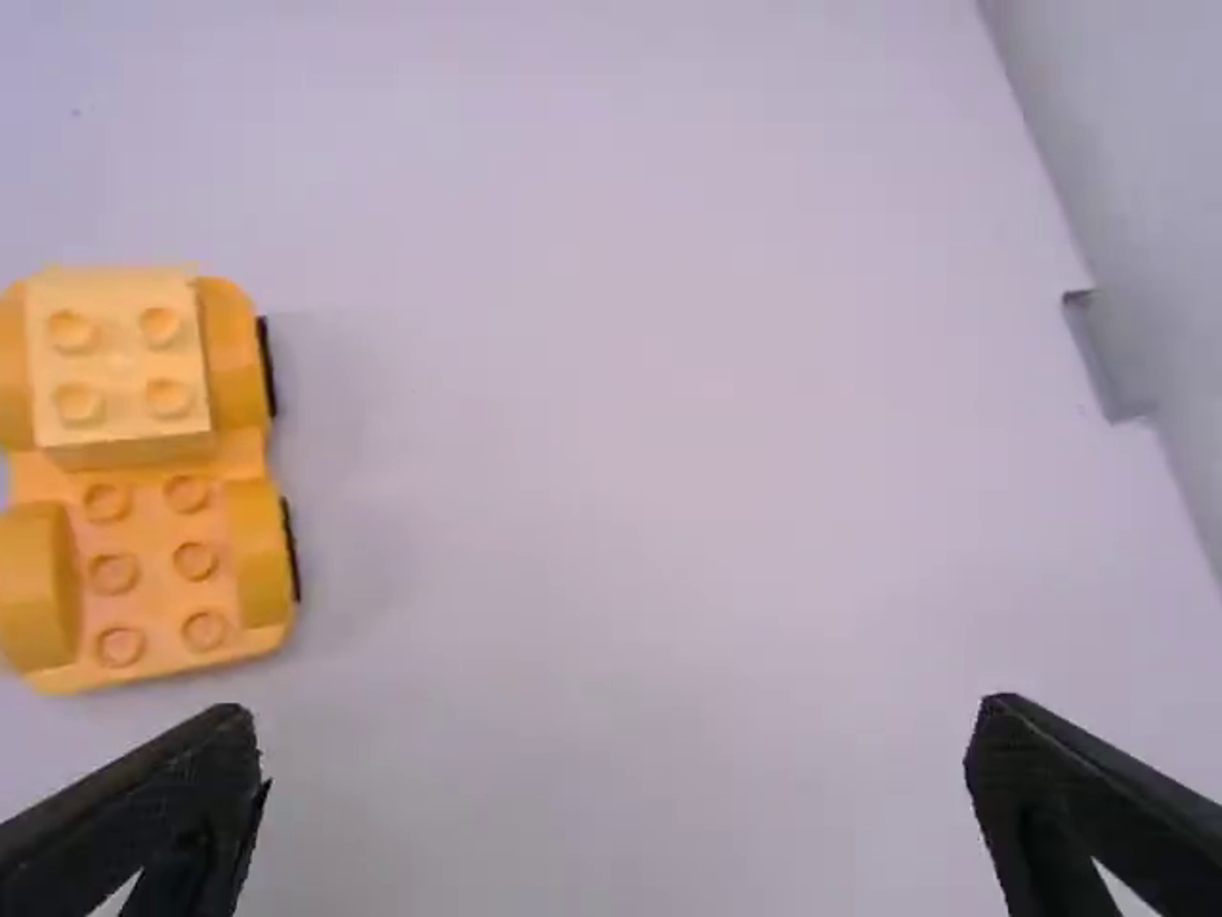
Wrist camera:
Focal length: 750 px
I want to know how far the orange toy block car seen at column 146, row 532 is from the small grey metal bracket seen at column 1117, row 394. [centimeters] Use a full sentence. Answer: The distance separating the orange toy block car seen at column 146, row 532 and the small grey metal bracket seen at column 1117, row 394 is roughly 39.1 centimeters.
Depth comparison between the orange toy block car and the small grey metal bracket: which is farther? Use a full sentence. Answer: Given the orange toy block car and the small grey metal bracket, the farther one from the lens is the small grey metal bracket.
